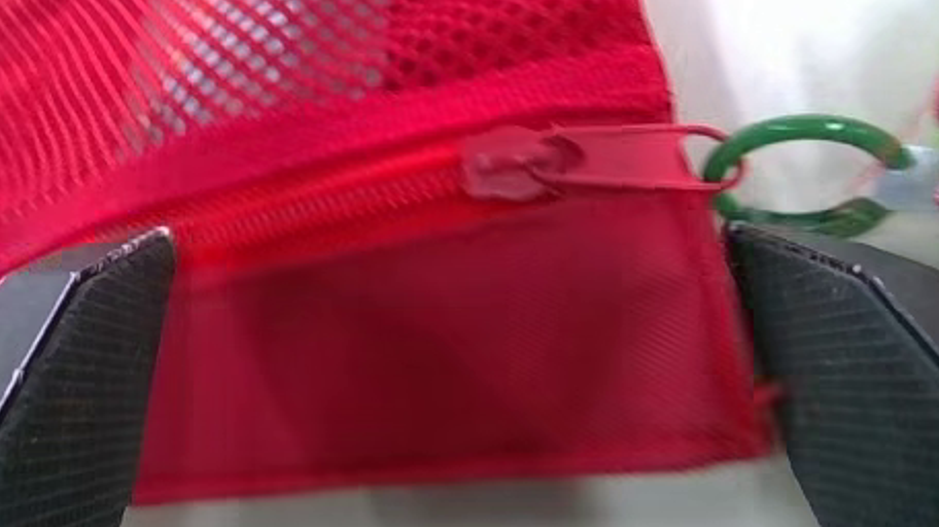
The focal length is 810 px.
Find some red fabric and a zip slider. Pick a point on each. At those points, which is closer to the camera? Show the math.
Red fabric: at (250, 60), depth: about 12.5 cm
Zip slider: at (511, 163), depth: about 9.4 cm
Comparison: 9.4 < 12.5
Closer: zip slider
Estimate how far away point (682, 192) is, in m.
0.093
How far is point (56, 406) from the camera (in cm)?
6.7
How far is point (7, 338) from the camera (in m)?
0.068
